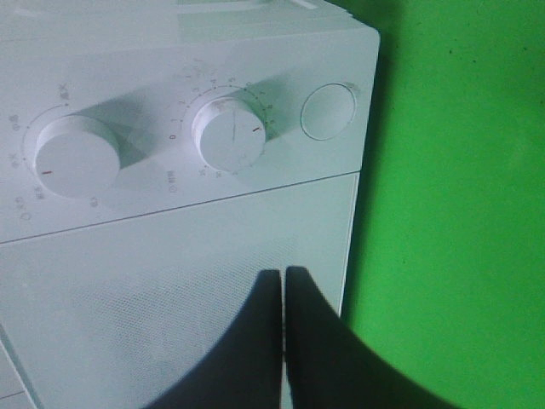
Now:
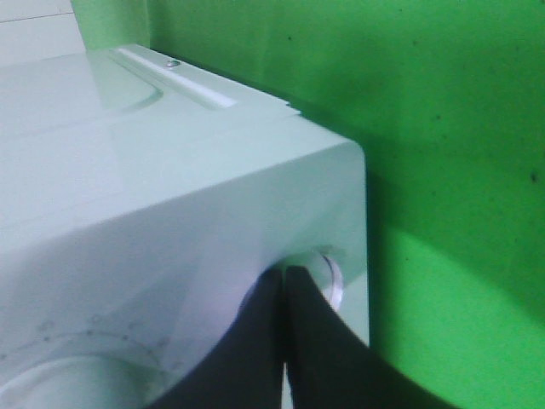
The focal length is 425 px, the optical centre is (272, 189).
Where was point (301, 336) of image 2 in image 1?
on the gripper
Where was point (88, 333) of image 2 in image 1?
[245, 87]
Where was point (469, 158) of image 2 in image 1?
[426, 38]
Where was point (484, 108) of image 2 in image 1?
[434, 12]
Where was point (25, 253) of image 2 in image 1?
[233, 42]
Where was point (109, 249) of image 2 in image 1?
[262, 49]
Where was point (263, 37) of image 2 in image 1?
out of view
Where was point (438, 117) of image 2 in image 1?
[417, 17]
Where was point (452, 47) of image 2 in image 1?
out of view
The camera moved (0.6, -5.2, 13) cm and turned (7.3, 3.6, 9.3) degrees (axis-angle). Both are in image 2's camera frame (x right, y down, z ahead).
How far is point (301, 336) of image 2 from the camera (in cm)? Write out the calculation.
Match in image 1: it moves with the camera, so can't triangulate
Depth by eye ≈ 8.4 cm
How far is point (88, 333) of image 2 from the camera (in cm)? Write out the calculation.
Match in image 1: (245, 87)
Lens distortion: small
With the camera's turn undone = (245, 87) rotated by (-7.3, -3.6, -9.3) degrees = (207, 150)
Shift in y = 150 − 333 = -183 px
Pixels from centre = 150 − 189 = -39 px
Depth = (focal length × move down − pixels from centre × move ahead) / shift = (425 × (-5.2) − (-39) × 13) / (-183) = (-2210 − (-507)) / (-183) = -1703 / (-183) = 9.3 cm
